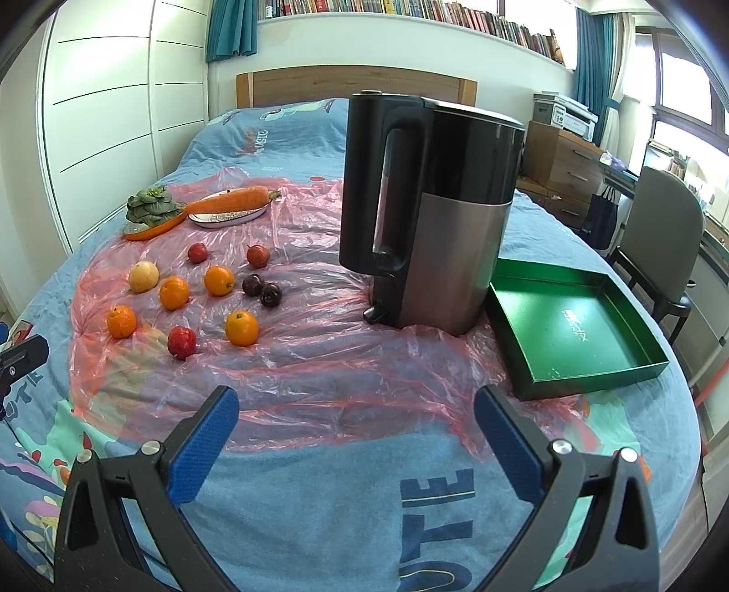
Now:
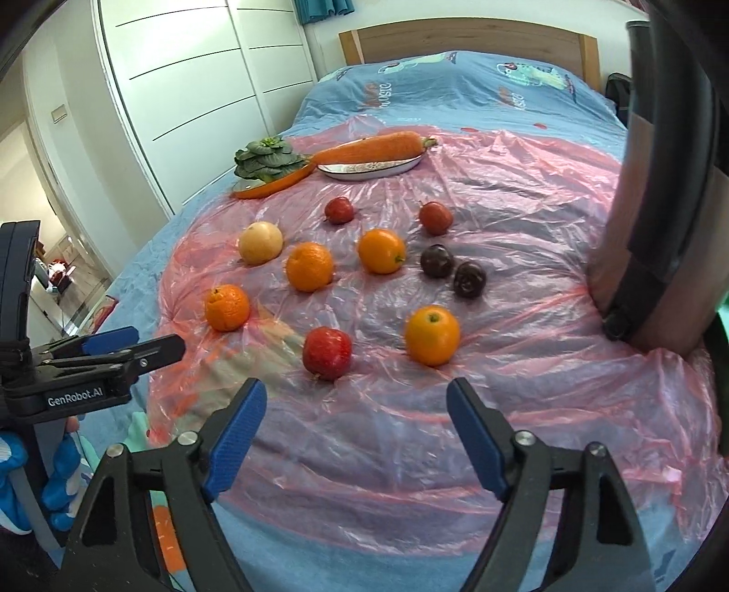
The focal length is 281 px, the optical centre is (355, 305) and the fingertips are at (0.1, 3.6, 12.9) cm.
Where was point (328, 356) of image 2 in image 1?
[181, 342]
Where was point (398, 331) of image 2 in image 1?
[224, 329]
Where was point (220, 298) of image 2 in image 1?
[118, 314]
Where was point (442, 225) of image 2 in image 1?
[260, 261]
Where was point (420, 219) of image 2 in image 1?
[247, 258]
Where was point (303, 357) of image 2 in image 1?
[168, 346]
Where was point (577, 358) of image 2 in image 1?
[336, 335]
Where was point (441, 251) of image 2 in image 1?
[255, 278]
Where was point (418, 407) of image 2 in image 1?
[231, 367]
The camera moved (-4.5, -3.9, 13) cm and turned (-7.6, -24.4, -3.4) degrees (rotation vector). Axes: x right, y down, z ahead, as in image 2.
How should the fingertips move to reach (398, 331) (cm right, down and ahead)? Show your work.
In image 1: (224, 329)
Lens distortion: too large to triangulate
Depth ≈ 19.6 cm
Right of the camera = (x − centre x) × depth ÷ focal length = (398 − 355) × 19.6 ÷ 281 = 3.0 cm
Down from the camera = (y − centre y) × depth ÷ focal length = (331 − 305) × 19.6 ÷ 281 = 1.8 cm
Offset = (right, down, depth) − fingertips = (3.0, 1.8, 19.6) − (0.1, 3.6, 12.9) = (2.9, -1.8, 6.7) cm
Would the fingertips close on that exact spot? no
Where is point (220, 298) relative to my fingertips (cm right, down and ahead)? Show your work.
In image 1: (118, 314)
Lens distortion: too large to triangulate
Depth ≈ 23.2 cm
Right of the camera ≈ -12.1 cm
Down from the camera ≈ -0.6 cm
Offset = (right, down, depth) − fingertips = (-12.1, -0.6, 23.2) − (0.1, 3.6, 12.9) = (-12.2, -4.2, 10.3) cm
Would the fingertips close on that exact spot? no
